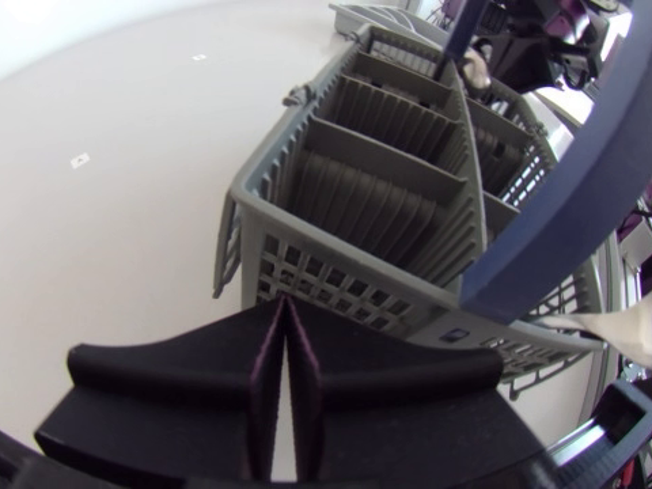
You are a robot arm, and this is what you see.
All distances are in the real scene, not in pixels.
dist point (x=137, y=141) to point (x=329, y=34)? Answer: 43.8 cm
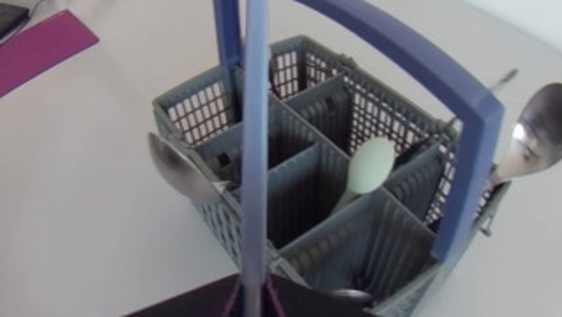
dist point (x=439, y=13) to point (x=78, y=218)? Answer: 63.0 cm
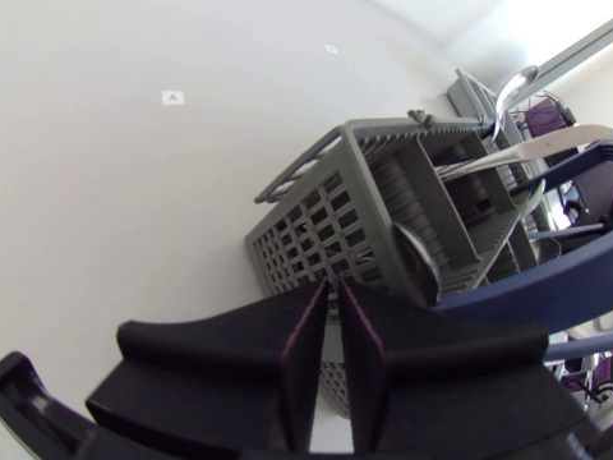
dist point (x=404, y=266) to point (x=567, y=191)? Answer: 163.3 cm
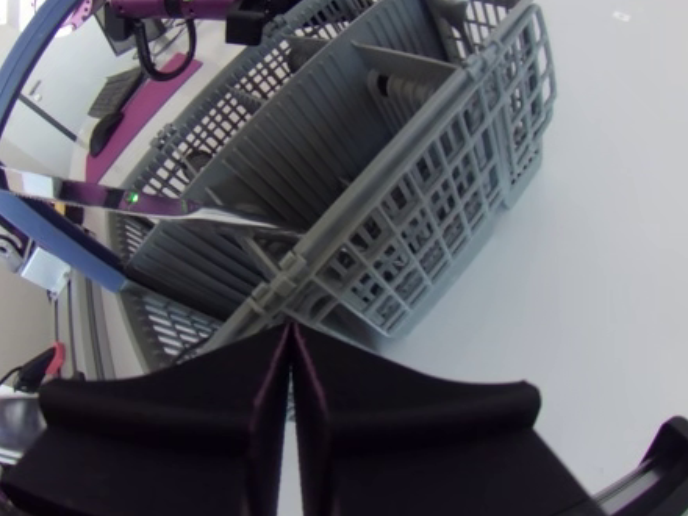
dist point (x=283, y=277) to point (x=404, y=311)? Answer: 9.1 cm
